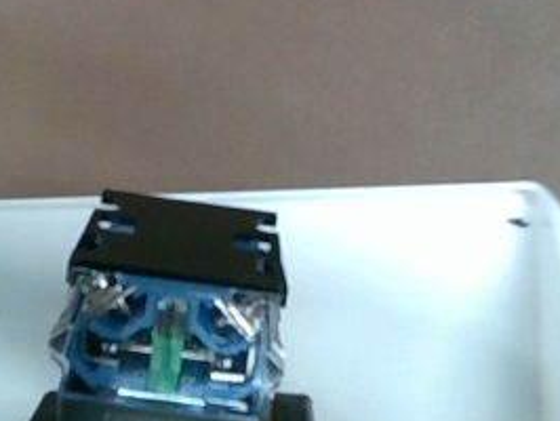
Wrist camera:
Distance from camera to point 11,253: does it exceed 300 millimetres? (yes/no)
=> no
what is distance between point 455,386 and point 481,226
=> 49 millimetres
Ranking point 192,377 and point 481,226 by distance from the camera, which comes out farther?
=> point 481,226
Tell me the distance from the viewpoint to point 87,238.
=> 143 millimetres
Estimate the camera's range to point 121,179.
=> 438 millimetres
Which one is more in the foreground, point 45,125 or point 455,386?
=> point 455,386
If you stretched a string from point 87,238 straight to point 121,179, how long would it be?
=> 301 millimetres
